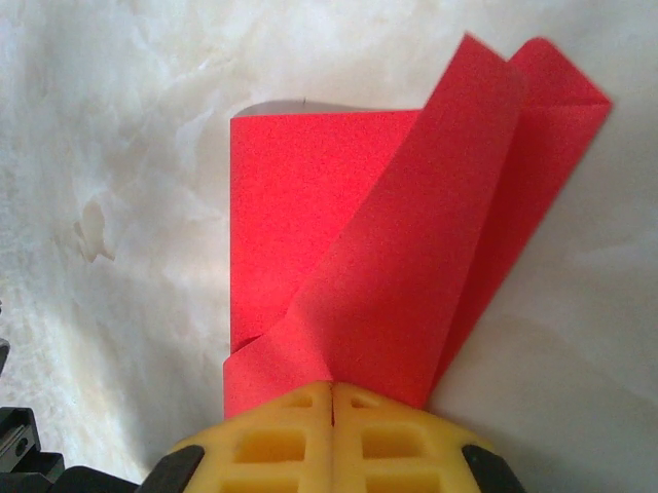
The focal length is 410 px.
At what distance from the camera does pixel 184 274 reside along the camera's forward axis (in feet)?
0.437

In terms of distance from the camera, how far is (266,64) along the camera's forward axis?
3.66 inches

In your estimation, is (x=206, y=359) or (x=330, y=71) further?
(x=206, y=359)

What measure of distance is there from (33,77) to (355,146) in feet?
0.693

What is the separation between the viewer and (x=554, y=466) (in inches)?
2.54

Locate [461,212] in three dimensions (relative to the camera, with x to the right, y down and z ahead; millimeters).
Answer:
(21, -6, 64)

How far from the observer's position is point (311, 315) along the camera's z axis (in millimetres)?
89

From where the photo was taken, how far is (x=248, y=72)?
98 millimetres

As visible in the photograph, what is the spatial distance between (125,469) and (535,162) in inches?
9.18

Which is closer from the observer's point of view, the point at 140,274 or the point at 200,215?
the point at 200,215

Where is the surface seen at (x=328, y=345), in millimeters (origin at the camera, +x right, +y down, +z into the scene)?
(0, 20, 87)

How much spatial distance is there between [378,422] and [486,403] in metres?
0.019

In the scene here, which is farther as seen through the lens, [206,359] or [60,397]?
[60,397]

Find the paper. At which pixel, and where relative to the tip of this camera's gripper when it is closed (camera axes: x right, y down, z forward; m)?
(391, 235), offset (0.010, -0.038, -0.021)

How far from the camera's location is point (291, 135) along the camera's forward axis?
8.6 centimetres

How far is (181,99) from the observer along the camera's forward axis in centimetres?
11.8

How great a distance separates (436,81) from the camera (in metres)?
0.068
